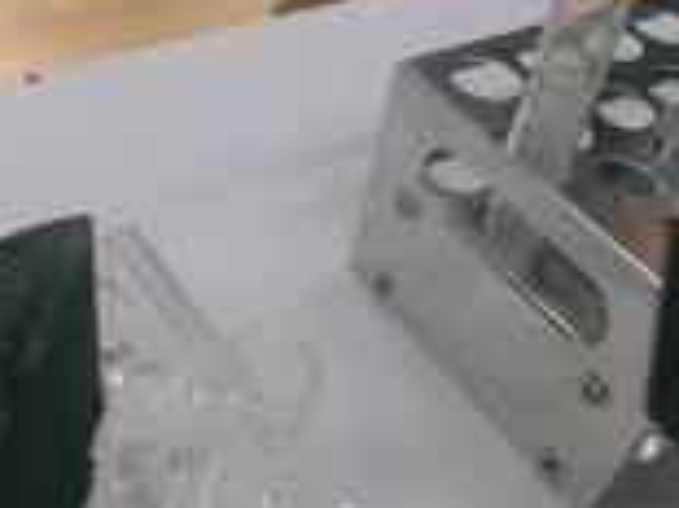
Of the point at (41, 142) and the point at (584, 295), which one is farther from the camera?
A: the point at (584, 295) B: the point at (41, 142)
=> B: the point at (41, 142)
Measured from the camera, is the point at (339, 146) farther than the point at (260, 282)?
A: Yes B: No
=> A: Yes
How far back from the lens is the point at (186, 63)?
A: 14.1 inches B: 33.1 inches C: 9.2 inches D: 21.6 inches
=> A: 14.1 inches
Looking at this photo, what's the depth of the point at (383, 85)?
A: 23.2 inches B: 9.1 inches C: 14.5 inches D: 5.7 inches
=> C: 14.5 inches
Using depth, how far is the point at (475, 457) from the point at (186, 63)?
A: 0.8 inches B: 7.5 inches C: 3.6 inches D: 1.7 inches
=> B: 7.5 inches
Work out how far the point at (475, 457) is from the camera's viewpoint.
A: 18.3 inches B: 9.9 inches
=> B: 9.9 inches
